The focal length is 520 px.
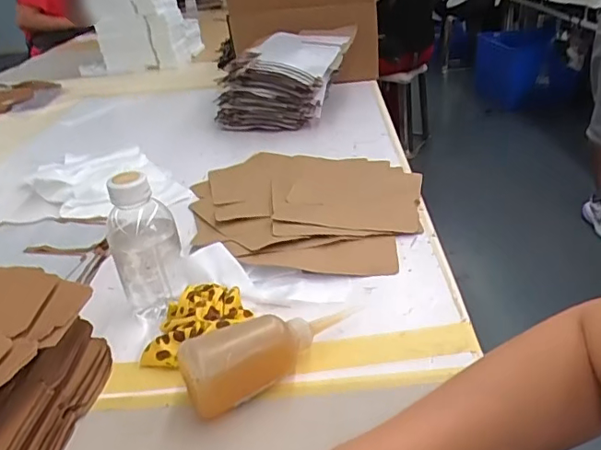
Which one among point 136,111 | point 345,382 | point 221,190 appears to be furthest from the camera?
point 136,111

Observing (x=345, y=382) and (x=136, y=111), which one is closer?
(x=345, y=382)

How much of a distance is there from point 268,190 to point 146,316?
29.5 cm

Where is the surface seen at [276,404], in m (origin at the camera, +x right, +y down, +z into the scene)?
(-0.020, 0.153, 0.446)

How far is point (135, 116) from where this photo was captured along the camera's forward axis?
1196 mm

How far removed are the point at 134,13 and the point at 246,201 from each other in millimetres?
1193

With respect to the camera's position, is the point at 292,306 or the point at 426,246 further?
the point at 426,246

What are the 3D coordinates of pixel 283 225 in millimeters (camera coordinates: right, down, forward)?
(-22, 1, 671)

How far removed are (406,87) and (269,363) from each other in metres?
2.538

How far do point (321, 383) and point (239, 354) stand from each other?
86mm

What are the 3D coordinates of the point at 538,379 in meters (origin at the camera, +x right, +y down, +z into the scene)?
(0.151, 0.098, 0.329)

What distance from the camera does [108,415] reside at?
46.3 centimetres

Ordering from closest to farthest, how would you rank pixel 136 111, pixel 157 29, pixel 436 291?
pixel 436 291 → pixel 136 111 → pixel 157 29

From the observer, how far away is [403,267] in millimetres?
598

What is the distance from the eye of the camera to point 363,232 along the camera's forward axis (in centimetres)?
66.3

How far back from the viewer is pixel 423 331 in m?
0.493

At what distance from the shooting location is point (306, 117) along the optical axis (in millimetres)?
1080

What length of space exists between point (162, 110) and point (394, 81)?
1.641 meters

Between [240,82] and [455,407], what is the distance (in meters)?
0.876

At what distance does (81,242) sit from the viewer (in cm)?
71.1

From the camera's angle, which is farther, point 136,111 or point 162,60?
point 162,60

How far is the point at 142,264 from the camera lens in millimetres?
527

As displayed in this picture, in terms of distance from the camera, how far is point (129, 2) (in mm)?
1655
